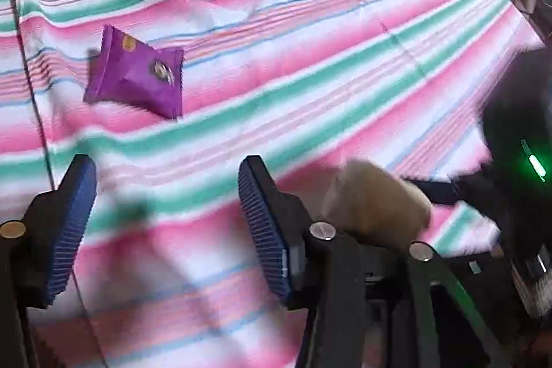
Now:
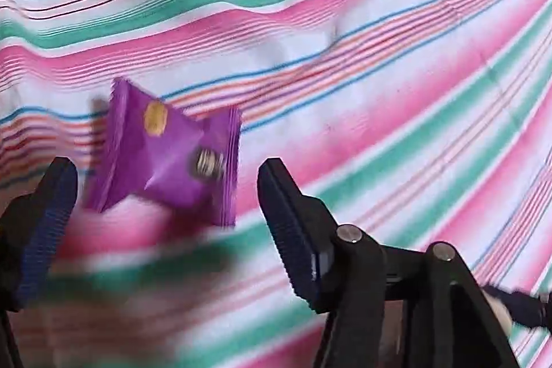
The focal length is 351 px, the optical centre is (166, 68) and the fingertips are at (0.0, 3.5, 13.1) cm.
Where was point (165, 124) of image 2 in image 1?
[135, 46]
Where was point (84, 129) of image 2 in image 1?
[84, 65]
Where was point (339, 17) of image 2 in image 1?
[257, 1]
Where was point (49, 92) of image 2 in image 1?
[62, 43]
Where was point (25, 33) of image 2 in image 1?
[43, 12]
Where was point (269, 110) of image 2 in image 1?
[204, 53]
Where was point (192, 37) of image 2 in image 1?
[153, 13]
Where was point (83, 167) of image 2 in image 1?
[84, 86]
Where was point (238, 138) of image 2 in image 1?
[182, 67]
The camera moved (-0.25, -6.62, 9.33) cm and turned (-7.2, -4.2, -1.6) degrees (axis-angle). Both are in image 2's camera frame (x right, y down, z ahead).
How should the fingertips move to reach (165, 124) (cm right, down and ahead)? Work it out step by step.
Same point in image 1: (135, 46)
Lens distortion: small
Without the rotation = (135, 46) rotated by (7.2, 4.2, 1.6) degrees = (162, 1)
Disparity in y = 1 - 124 = -123 px
Pixels from centre = 1 - 68 = -67 px
Depth = (focal length · move down - pixels from centre · move ahead) / disparity = (351 · (-6.62) - (-67) · 9.33) / (-123) = (-2323.62 - (-625.11)) / (-123) = -1698.51 / (-123) = 13.8 cm
Right of the camera = (x - centre x) · depth / focal length = (165 - 166) · 13.8 / 351 = 0.0 cm
Down from the camera = (y - centre y) · depth / focal length = (124 - 68) · 13.8 / 351 = 2.2 cm
From the fingertips = (right, down, depth) - fingertips = (0.0, 2.2, 13.8) - (0.0, 3.5, 13.1) = (0.0, -1.3, 0.7) cm
Is that point where the fingertips would close? maybe
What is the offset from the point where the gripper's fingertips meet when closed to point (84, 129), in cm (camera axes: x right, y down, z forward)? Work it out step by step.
Same point in image 1: (84, 65)
Lens distortion: small
Without the rotation = (84, 65) rotated by (7.2, 4.2, 1.6) degrees = (111, 19)
Disparity in y = 19 - 129 = -110 px
Pixels from centre = 19 - 68 = -49 px
Depth = (focal length · move down - pixels from centre · move ahead) / disparity = (351 · (-6.62) - (-49) · 9.33) / (-110) = (-2323.62 - (-457.17)) / (-110) = -1866.45 / (-110) = 17.0 cm
Right of the camera ≈ -4.1 cm
Down from the camera ≈ 3.0 cm
From the fingertips = (right, down, depth) - fingertips = (-4.1, 3.0, 17.0) - (0.0, 3.5, 13.1) = (-4.1, -0.5, 3.9) cm
Is that point where the fingertips would close? no
